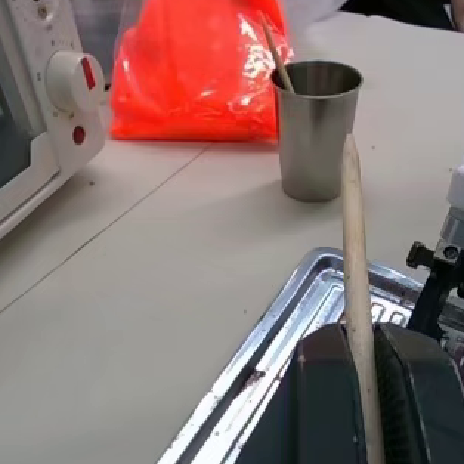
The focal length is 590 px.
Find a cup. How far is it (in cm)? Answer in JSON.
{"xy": [316, 129], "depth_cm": 40.0}
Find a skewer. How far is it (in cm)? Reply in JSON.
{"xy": [356, 308], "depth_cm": 9.8}
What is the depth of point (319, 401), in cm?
7.0
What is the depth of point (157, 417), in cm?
28.8
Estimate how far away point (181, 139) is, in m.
0.505
